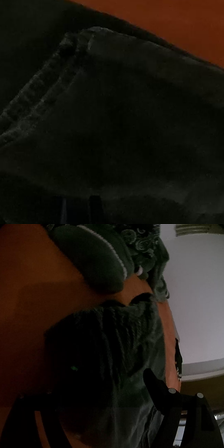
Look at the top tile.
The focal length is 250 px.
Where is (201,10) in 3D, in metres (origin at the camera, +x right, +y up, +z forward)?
(0.119, 0.133, 0.302)

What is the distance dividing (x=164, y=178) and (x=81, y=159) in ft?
0.215

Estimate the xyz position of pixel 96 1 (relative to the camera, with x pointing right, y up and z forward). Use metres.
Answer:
(-0.017, 0.161, 0.346)

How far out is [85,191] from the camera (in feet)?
0.594

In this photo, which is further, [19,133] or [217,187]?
[19,133]

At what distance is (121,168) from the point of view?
0.189 metres

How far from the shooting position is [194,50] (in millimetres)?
266

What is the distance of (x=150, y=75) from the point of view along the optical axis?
0.212 metres

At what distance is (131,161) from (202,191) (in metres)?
0.058

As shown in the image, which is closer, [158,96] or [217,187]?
[217,187]

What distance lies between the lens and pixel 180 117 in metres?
0.195

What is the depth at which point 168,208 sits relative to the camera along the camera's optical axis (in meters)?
0.167

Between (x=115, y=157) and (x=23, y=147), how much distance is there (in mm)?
77

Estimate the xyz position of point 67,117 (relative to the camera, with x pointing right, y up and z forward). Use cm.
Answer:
(-3.8, -0.5, 21.4)

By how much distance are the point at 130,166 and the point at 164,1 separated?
24.0 cm

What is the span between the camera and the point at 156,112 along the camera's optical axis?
0.663 ft

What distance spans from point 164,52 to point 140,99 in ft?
0.150

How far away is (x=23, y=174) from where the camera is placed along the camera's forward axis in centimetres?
18.9

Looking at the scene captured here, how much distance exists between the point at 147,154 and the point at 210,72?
84mm

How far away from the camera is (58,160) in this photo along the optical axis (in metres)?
0.196
